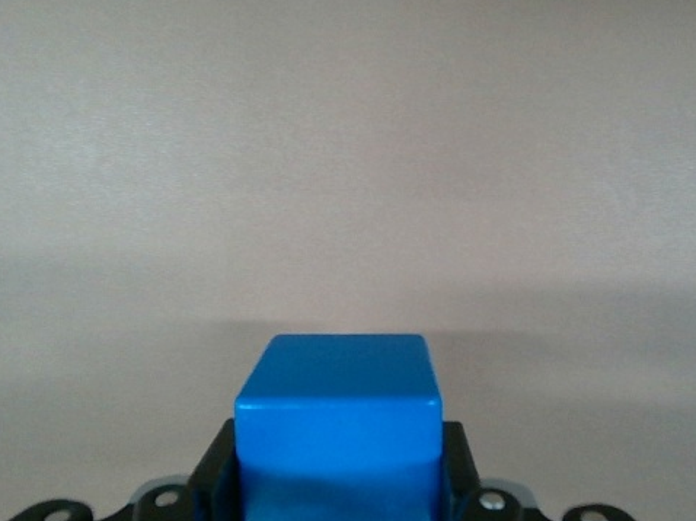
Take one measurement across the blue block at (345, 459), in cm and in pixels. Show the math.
True size: about 4.7 cm
Opposite edges: (239, 459), (440, 459)
Apparent size = 440 - 239 = 201 px
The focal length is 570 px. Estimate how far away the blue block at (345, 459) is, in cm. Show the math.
Depth = focal length * true size / apparent size = 570 * 4.7 / 201 = 13.3 cm
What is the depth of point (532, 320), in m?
0.254
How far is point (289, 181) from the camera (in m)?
0.254
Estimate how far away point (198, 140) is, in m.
0.253
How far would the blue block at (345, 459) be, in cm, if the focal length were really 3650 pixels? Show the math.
Depth = focal length * true size / apparent size = 3650 * 4.7 / 201 = 85.3 cm
